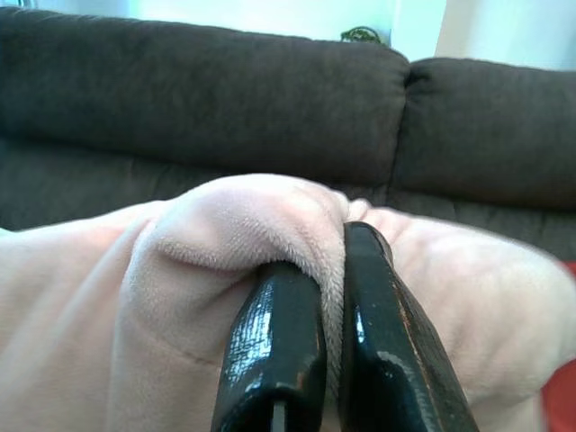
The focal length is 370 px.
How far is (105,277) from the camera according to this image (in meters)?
0.101

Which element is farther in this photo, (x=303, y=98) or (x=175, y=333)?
(x=303, y=98)

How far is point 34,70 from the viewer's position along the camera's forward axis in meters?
0.545

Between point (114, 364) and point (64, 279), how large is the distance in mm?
41

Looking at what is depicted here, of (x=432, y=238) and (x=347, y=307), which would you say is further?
(x=432, y=238)

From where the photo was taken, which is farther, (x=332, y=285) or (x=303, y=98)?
(x=303, y=98)

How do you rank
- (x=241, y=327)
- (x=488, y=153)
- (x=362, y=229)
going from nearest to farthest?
(x=241, y=327) → (x=362, y=229) → (x=488, y=153)

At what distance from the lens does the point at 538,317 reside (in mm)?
80

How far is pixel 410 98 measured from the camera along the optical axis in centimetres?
54.3

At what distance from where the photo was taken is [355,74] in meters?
0.529

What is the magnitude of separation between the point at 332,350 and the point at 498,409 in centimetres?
4.5

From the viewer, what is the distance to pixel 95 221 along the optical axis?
127 mm

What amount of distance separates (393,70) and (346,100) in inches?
3.62

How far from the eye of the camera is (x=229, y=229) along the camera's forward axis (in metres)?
0.075

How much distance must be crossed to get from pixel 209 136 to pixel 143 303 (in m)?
0.485

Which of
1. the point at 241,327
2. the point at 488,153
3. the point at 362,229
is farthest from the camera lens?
the point at 488,153

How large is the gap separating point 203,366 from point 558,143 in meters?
0.592

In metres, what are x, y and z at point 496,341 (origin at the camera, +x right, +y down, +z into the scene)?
(0.046, 0.030, 0.079)

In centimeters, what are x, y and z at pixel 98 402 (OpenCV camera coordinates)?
(-4.5, 4.7, 8.5)

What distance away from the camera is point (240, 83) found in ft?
1.716

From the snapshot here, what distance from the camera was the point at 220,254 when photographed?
0.239ft

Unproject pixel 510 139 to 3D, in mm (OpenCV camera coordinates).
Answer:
(317, -94, 511)

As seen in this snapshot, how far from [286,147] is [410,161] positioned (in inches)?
7.50
